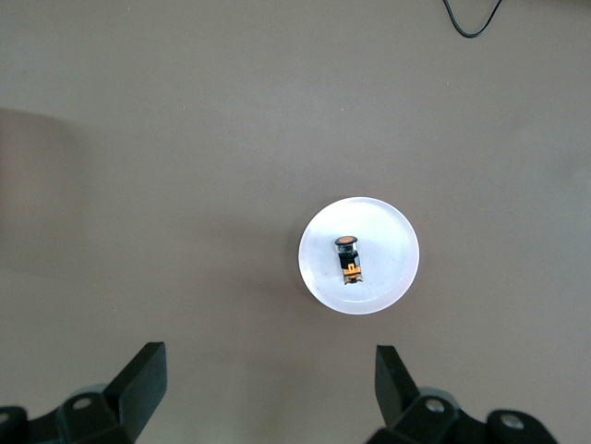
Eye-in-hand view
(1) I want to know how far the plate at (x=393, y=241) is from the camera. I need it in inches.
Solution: 22.0 in.
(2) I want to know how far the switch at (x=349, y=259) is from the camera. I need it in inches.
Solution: 21.0 in.
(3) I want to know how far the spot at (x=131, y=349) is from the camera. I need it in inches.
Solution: 23.8 in.
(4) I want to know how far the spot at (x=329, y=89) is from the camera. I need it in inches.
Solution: 21.1 in.
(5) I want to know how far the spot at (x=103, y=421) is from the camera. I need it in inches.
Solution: 3.9 in.
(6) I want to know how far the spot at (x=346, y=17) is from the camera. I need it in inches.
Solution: 20.5 in.
